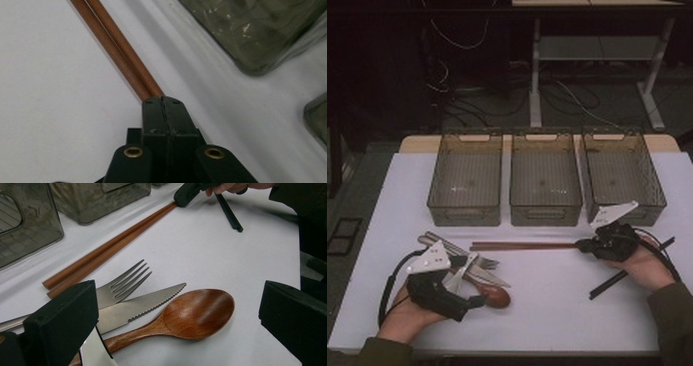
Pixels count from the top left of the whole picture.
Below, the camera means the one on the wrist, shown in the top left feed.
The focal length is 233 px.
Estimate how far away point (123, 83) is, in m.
0.12
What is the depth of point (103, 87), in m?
0.12
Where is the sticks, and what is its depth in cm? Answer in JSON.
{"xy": [103, 28], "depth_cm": 13.9}
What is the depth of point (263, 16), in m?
0.10
